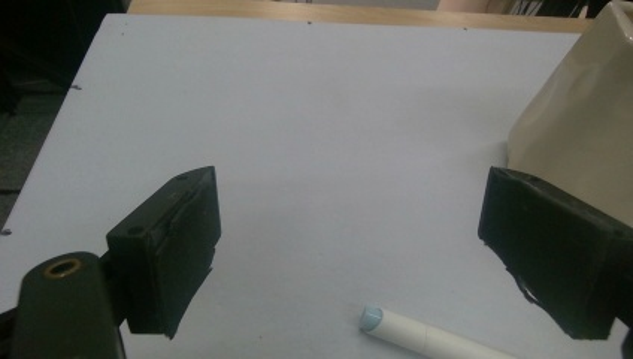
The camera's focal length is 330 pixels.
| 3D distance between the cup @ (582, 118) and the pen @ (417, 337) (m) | 0.145 |
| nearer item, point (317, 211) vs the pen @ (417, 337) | pen @ (417, 337) |
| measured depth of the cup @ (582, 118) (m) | 0.173 |
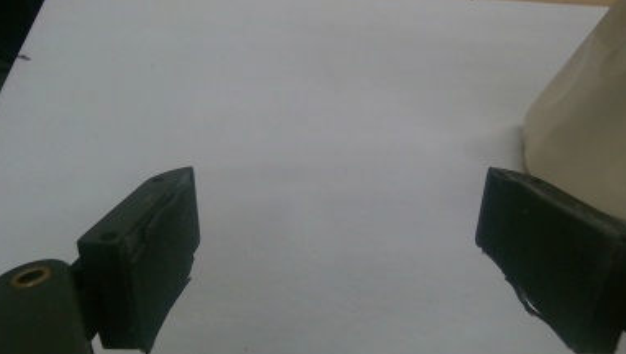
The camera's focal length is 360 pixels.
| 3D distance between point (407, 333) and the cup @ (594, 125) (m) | 0.139 |
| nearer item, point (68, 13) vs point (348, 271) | point (348, 271) |
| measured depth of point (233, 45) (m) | 0.268 |
